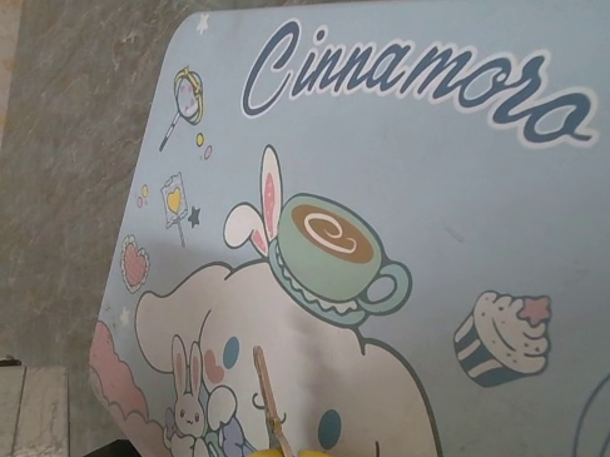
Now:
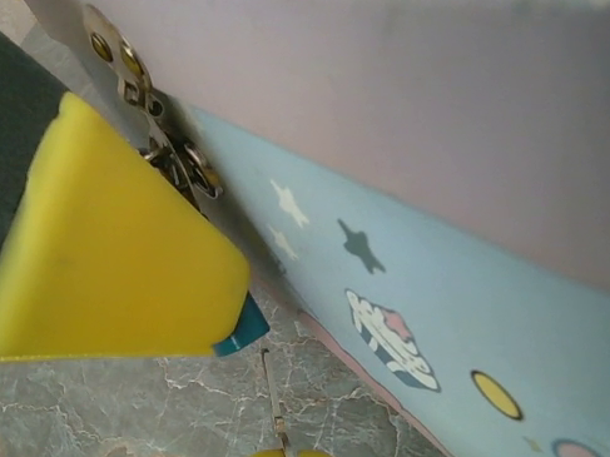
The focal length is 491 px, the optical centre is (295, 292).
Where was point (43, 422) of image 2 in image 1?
out of view
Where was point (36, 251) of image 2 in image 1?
out of view
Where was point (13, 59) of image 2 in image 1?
moved
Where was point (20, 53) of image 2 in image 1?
moved
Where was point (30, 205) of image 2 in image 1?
out of view
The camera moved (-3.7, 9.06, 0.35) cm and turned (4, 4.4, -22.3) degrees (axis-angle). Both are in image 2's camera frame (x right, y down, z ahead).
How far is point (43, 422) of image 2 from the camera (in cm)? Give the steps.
Match in image 1: out of view, so can't triangulate
Depth by eye ≈ 23.4 cm
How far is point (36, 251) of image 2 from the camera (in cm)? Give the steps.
Match in image 1: out of view, so can't triangulate
Depth by eye ≈ 6.0 cm
